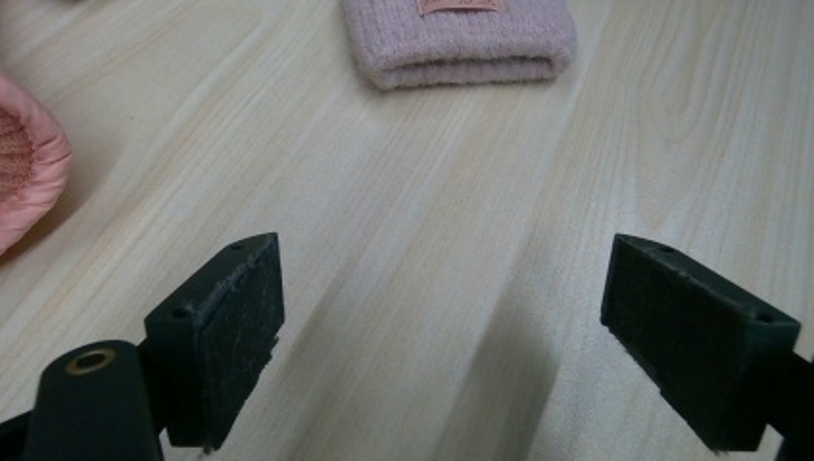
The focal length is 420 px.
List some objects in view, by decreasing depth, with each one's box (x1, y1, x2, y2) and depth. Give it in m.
- pink knitted beanie: [344, 0, 576, 90]; 0.140 m
- pink quilted fabric item: [0, 75, 71, 254]; 0.105 m

